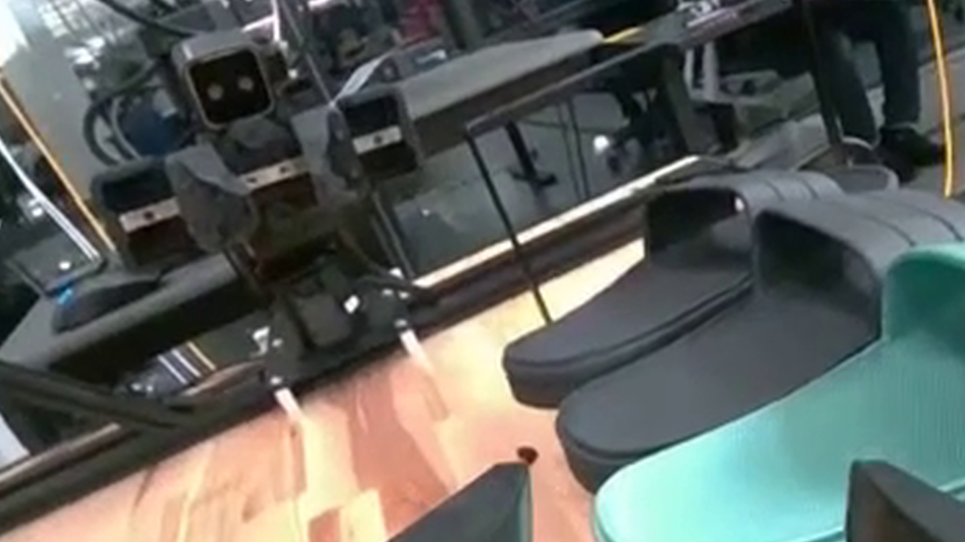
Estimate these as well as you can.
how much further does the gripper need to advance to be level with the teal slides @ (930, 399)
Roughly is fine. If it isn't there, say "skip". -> 0.16 meters.
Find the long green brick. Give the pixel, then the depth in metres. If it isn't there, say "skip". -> skip
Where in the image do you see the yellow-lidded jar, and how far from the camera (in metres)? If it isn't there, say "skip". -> skip
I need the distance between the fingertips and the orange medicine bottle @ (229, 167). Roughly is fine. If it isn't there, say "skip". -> skip
